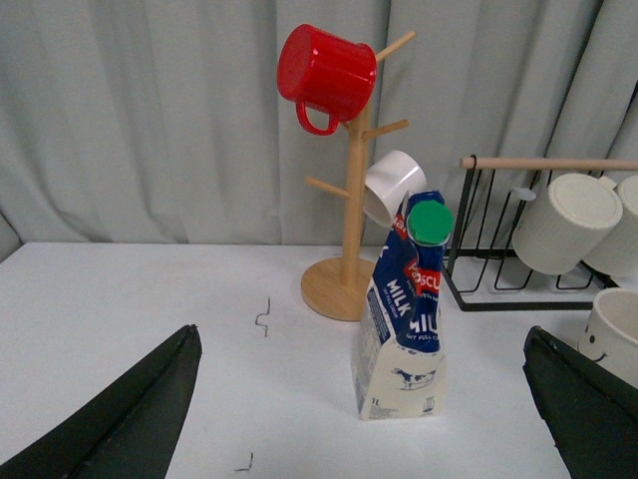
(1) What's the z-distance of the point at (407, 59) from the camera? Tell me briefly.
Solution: Its depth is about 44.9 centimetres.
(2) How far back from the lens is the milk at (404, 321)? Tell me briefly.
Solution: The milk at (404, 321) sits about 31.1 centimetres away.
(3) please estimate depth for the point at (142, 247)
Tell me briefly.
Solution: The camera is 61.7 centimetres from the point at (142, 247).
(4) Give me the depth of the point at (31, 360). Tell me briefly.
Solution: Roughly 42.4 centimetres.
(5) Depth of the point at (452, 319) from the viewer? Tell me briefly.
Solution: 49.2 centimetres or so.
